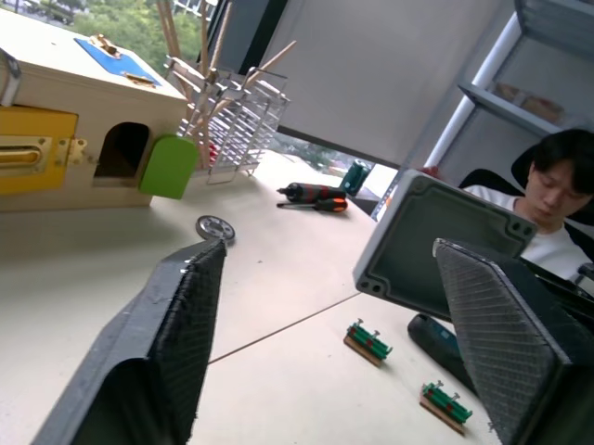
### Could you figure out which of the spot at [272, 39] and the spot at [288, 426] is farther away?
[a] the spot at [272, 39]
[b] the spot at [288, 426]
a

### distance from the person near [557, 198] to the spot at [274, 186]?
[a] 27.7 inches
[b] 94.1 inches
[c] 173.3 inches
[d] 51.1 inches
a

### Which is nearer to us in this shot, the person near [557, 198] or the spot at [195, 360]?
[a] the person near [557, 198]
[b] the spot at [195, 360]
b

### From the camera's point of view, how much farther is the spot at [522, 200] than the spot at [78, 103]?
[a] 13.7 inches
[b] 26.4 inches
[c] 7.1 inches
b

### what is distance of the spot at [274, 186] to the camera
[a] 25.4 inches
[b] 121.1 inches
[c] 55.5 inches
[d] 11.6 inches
a

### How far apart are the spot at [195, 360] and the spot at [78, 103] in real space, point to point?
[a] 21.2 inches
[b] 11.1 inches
b

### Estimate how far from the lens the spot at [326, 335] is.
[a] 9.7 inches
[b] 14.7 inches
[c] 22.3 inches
b

